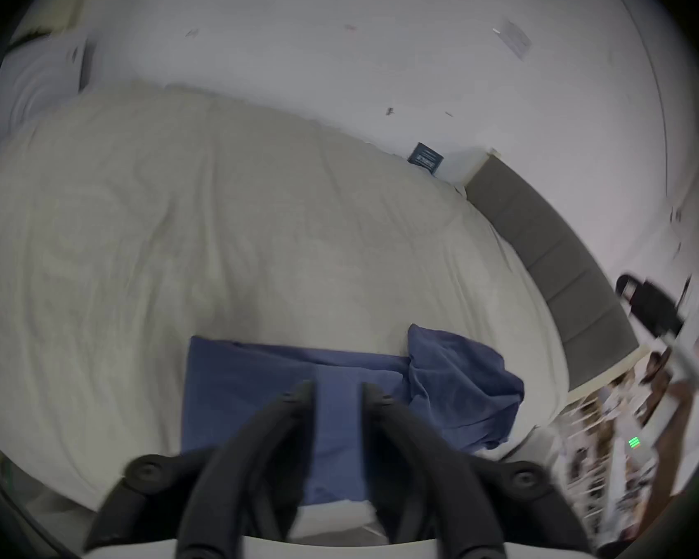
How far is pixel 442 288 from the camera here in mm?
442

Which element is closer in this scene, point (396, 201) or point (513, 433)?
point (513, 433)

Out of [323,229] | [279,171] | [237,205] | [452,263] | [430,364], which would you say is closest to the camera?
[430,364]

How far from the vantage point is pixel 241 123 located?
50.4 cm

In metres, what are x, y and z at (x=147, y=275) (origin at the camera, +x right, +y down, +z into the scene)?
(-0.209, -0.004, 0.185)

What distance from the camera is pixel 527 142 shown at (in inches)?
40.10

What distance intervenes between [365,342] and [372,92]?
107.4 centimetres

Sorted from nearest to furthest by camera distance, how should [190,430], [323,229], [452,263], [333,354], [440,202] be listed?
[190,430] → [333,354] → [323,229] → [452,263] → [440,202]

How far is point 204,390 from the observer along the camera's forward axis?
157 mm

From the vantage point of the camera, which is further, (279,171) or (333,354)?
(279,171)

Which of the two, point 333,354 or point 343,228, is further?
point 343,228

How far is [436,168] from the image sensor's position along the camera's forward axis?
1.163 metres

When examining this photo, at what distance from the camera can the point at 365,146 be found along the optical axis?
891mm

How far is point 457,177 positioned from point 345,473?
145.5 cm

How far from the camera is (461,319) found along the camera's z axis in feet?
1.364

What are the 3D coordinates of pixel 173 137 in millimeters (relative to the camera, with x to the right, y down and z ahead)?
(-362, -296, 335)

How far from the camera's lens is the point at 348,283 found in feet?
1.066

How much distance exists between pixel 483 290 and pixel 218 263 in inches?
22.22

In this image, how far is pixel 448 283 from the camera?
1.520 ft

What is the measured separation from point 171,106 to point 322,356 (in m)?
0.783

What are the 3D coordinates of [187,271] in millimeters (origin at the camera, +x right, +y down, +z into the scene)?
(-174, -8, 213)

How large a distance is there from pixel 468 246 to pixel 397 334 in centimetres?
46.9

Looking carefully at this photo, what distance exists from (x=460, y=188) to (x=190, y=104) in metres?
1.301
